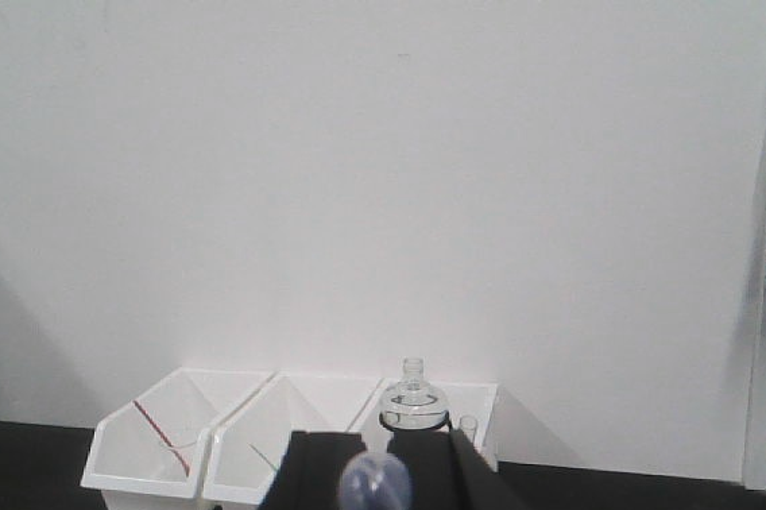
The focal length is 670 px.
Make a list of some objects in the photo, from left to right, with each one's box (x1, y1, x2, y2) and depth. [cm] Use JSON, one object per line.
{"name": "white plastic bin", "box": [357, 379, 498, 471], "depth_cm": 84.5}
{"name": "clear glass bottle", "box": [380, 358, 449, 430], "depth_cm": 73.6}

